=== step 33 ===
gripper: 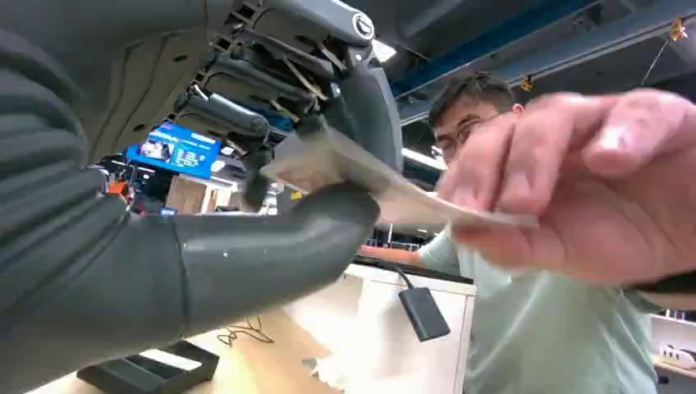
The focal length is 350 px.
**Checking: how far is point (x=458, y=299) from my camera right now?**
Around 55.4cm.

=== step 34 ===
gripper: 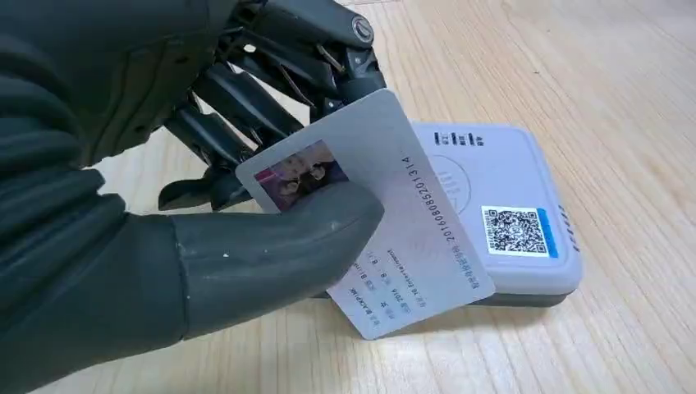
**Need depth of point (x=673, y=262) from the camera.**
Around 14.8cm.

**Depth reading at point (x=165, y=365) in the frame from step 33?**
Around 56.1cm.

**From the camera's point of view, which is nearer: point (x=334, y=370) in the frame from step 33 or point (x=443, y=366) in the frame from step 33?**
Point (x=443, y=366) in the frame from step 33.

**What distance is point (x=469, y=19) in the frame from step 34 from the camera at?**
Around 28.6cm.

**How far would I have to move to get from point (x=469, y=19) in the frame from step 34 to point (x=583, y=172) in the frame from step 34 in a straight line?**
Around 17.3cm.

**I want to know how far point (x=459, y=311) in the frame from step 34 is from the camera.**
Around 13.6cm.

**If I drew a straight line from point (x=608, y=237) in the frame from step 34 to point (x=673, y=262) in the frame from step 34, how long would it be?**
Around 2.5cm.

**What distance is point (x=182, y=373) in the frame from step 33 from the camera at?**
Around 52.2cm.

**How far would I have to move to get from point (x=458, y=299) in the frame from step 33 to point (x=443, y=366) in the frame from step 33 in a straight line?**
Around 10.3cm.

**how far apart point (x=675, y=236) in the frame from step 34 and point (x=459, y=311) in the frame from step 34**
Around 10.8cm.

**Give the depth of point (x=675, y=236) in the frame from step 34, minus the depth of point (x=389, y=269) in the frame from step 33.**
-37.4cm.

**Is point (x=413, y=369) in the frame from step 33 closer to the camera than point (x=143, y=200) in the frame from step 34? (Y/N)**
N.

